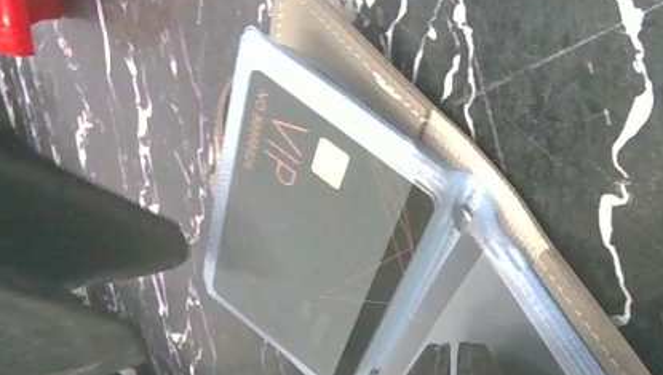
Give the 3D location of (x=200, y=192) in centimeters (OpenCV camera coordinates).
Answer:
(-5.4, 0.3, 31.2)

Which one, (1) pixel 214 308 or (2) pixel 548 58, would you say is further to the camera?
(1) pixel 214 308

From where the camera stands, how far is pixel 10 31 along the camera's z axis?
0.406 meters

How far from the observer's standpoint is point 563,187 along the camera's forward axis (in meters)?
0.133

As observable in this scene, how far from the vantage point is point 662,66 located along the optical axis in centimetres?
10.9

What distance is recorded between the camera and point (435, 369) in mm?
120

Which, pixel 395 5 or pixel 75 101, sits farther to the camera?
pixel 75 101

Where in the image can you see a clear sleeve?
[532, 356]

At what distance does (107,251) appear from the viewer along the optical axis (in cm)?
22.8

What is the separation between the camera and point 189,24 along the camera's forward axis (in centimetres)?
28.2

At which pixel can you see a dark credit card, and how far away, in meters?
[320, 238], 0.179 meters

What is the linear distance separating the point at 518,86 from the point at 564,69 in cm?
1.3

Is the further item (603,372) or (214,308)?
(214,308)

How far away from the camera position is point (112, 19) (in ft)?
1.197

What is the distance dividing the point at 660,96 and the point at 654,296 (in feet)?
0.118

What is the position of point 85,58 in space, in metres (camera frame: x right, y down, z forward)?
(-0.132, -0.070, 0.424)

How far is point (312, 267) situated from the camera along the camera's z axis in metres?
0.187

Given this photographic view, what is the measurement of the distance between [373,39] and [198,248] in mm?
179

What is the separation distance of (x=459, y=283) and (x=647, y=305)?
1.73 inches
